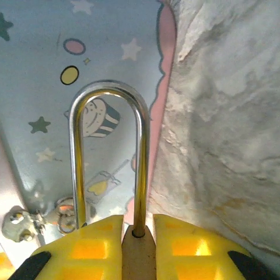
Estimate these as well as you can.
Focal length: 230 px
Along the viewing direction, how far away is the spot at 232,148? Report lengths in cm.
6.1 cm
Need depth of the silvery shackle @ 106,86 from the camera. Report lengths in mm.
66 mm
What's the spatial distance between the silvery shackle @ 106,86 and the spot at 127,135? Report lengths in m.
0.039 m
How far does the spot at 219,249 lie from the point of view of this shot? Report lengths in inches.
2.5 in
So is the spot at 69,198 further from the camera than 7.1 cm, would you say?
Yes
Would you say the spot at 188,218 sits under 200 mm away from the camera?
Yes
